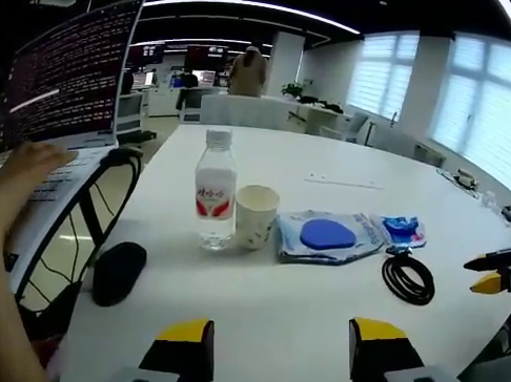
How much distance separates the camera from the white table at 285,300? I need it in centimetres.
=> I'd estimate 27.3 centimetres.
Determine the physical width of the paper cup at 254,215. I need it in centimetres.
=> Something like 5.5 centimetres.
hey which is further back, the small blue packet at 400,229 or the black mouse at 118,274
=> The small blue packet, I'd say.
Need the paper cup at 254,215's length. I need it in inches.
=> close to 3.8 inches
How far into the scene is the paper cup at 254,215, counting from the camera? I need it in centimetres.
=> Maybe 29.1 centimetres.
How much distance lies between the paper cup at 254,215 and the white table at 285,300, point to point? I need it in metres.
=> About 0.118 metres apart.
